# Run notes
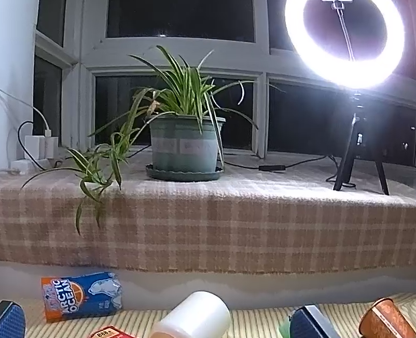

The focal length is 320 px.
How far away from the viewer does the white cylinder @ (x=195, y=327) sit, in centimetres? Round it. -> 33 cm.
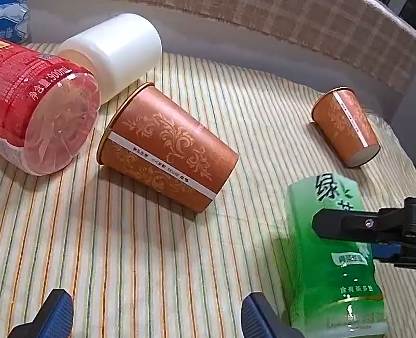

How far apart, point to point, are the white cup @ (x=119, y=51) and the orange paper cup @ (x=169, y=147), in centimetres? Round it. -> 12 cm.
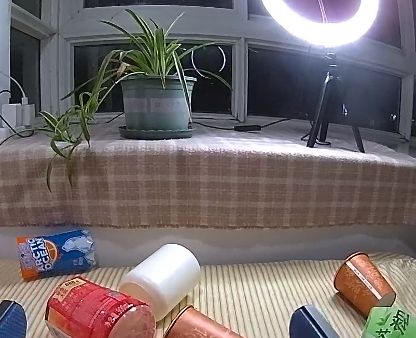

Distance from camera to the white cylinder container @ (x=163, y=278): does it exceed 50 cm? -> No.
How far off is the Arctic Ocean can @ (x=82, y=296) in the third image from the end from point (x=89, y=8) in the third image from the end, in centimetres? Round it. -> 110 cm.
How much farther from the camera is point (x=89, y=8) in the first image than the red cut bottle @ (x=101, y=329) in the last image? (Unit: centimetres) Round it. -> 84 cm.
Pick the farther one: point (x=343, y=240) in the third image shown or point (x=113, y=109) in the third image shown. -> Point (x=113, y=109) in the third image shown.
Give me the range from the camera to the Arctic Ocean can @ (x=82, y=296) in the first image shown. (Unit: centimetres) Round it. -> 41 cm.
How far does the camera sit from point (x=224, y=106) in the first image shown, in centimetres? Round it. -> 124 cm.
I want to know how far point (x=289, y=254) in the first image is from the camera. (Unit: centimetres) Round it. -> 50 cm.
